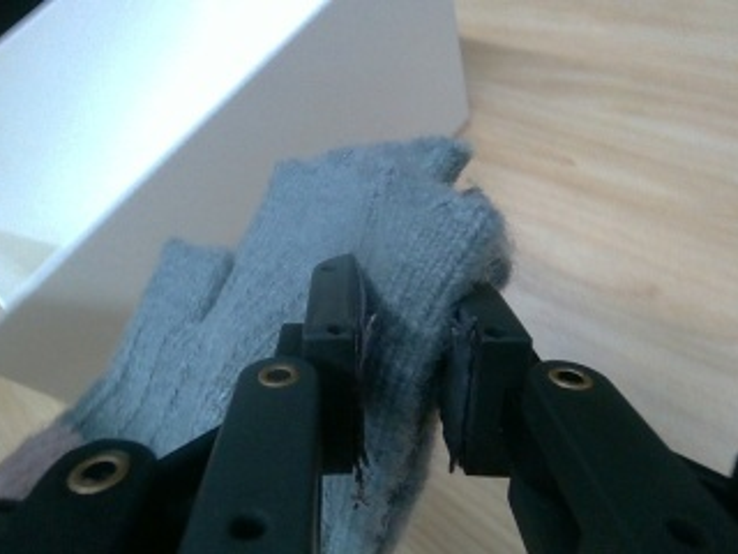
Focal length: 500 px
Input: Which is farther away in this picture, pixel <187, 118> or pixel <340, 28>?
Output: pixel <187, 118>
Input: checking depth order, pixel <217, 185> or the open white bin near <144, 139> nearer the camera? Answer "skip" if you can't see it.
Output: pixel <217, 185>
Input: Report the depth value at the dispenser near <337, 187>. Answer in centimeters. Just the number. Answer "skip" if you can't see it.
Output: skip
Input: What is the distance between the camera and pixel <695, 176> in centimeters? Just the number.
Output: 28.2
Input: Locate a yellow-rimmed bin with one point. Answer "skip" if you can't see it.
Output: skip
